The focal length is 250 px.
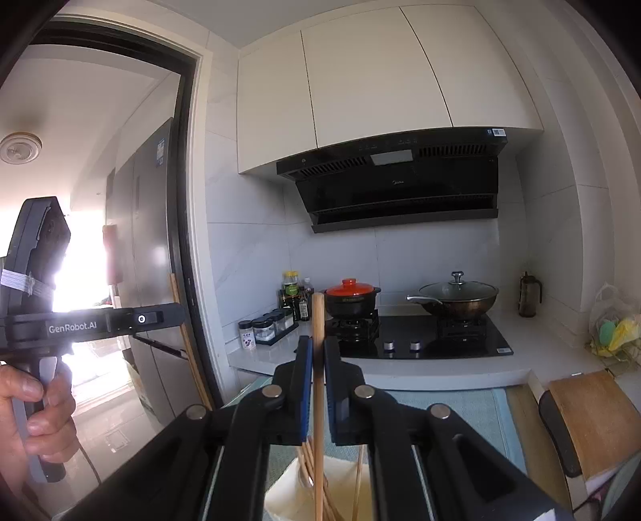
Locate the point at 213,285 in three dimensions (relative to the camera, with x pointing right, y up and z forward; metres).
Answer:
(-0.374, -0.029, 0.841)

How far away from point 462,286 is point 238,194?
95.8 centimetres

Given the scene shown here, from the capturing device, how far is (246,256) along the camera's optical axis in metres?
1.03

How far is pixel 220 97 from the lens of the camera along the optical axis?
2.704 feet

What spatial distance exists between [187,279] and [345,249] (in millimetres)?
762

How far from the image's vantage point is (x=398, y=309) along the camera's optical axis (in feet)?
3.81

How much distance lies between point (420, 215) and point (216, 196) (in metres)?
0.84

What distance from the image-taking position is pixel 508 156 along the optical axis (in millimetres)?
798

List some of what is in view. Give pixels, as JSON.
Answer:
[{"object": "wooden cutting board", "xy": [592, 416]}]

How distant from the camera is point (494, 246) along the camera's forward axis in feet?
3.02

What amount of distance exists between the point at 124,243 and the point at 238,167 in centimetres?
82.8

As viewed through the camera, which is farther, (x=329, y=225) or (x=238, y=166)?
(x=329, y=225)

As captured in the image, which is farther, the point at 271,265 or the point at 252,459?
the point at 271,265

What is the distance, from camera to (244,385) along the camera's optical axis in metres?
0.90

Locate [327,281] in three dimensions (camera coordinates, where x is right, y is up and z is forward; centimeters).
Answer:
(5.7, -2.1, 129.2)

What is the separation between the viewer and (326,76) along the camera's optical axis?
0.74 metres

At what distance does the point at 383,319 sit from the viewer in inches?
42.50

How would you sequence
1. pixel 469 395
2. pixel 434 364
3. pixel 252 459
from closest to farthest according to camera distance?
pixel 252 459 < pixel 469 395 < pixel 434 364
